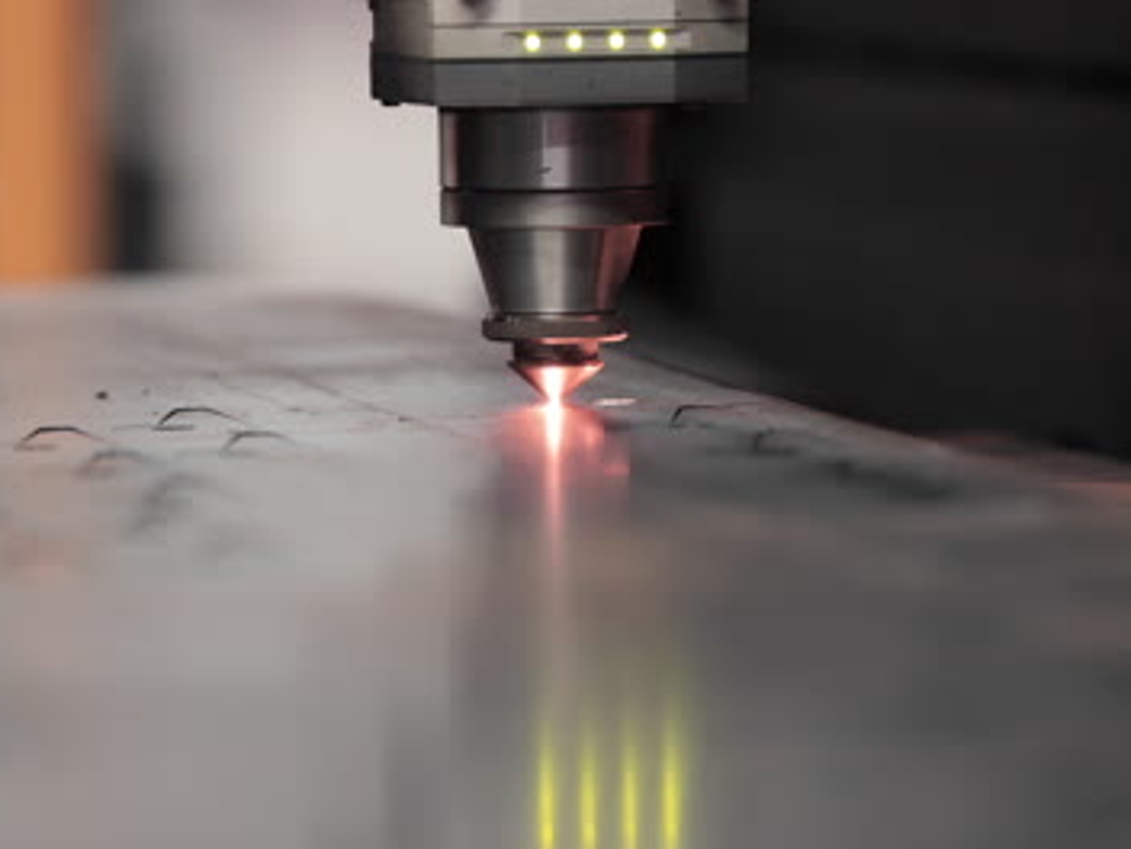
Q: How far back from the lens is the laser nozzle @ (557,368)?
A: about 1.23 m
